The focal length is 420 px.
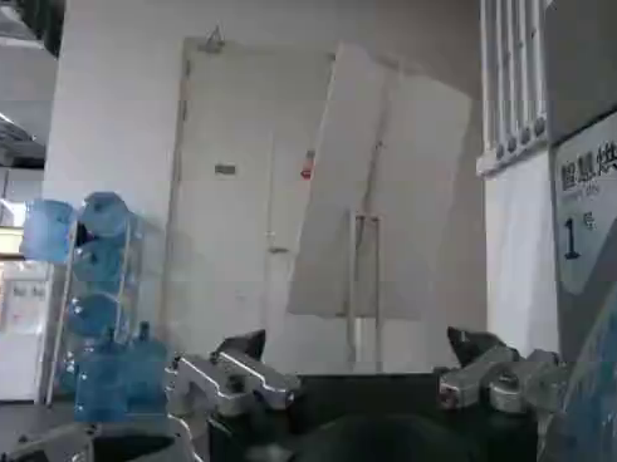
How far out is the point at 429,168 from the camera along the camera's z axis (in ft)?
4.926

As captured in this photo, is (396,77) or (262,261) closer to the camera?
(396,77)

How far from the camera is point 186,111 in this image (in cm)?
431.0

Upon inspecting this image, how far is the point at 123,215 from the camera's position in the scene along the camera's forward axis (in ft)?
12.327

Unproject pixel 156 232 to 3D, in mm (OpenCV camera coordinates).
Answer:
(-1432, 20, 4061)

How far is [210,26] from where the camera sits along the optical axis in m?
4.493

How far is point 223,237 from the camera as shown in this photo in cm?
408.4

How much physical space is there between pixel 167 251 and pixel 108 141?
1.241 m

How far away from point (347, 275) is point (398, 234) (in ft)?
0.807

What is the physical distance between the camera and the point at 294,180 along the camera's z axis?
13.750ft

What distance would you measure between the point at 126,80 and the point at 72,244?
1800mm

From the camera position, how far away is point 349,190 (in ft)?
4.754

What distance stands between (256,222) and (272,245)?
27.1cm

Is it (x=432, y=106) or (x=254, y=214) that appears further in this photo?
(x=254, y=214)

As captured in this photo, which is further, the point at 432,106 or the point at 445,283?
the point at 445,283

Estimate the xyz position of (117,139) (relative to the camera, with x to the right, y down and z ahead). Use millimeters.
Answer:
(-1851, -885, 4208)

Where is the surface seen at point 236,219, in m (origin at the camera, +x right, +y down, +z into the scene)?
(-0.687, -0.114, 4.120)

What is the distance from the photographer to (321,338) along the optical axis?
12.742ft

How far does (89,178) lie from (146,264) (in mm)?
991

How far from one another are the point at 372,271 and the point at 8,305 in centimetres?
307.2

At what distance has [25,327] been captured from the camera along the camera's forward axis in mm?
3265
